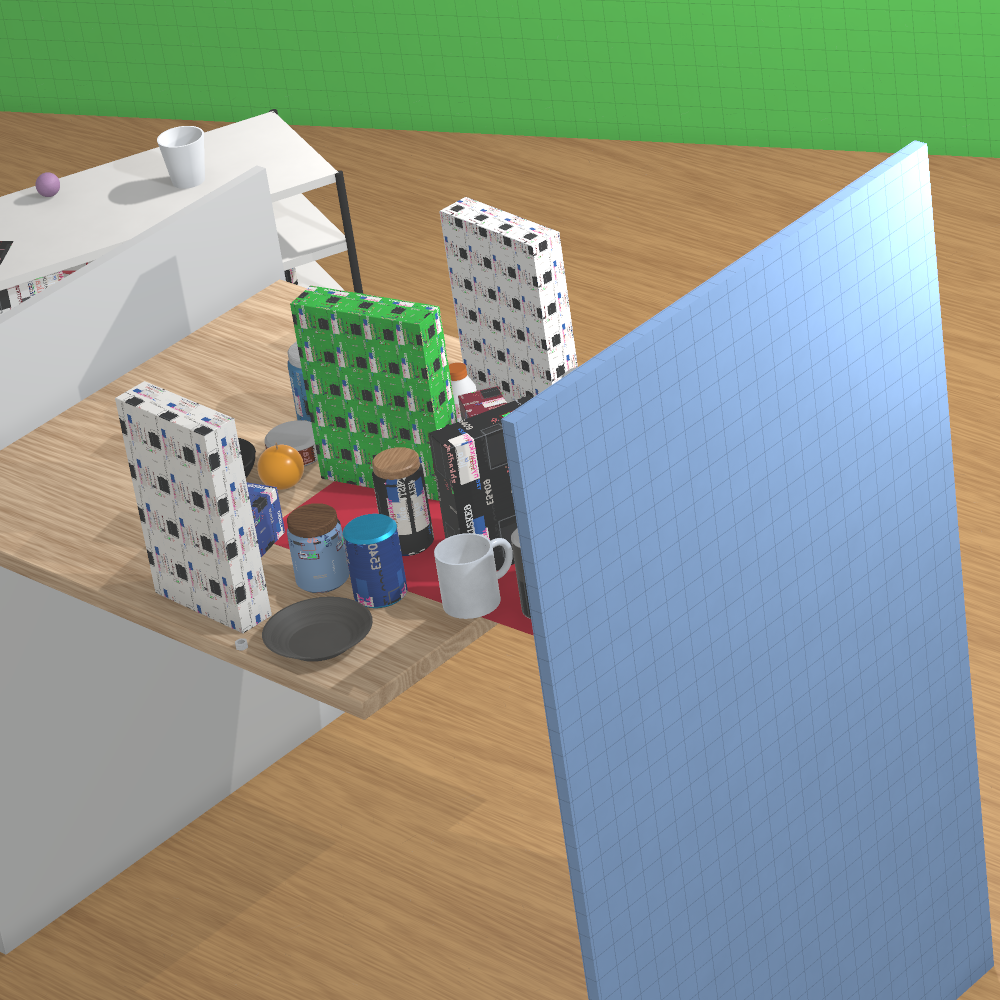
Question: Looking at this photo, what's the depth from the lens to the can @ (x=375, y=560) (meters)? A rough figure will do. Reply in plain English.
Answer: It's 5.3 m away.

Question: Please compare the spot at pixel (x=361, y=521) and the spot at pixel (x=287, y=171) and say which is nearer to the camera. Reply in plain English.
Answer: The spot at pixel (x=361, y=521), it seems.

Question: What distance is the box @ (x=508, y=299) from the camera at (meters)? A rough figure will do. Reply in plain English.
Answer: The box @ (x=508, y=299) sits about 5.6 m away.

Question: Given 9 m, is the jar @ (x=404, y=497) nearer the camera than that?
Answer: Yes.

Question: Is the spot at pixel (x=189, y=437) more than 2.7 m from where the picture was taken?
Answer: Yes.

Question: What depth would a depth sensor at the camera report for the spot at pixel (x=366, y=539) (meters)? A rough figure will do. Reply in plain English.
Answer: 5.3 m.

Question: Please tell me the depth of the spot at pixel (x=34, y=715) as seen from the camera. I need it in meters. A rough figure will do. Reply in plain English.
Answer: 6.0 m.

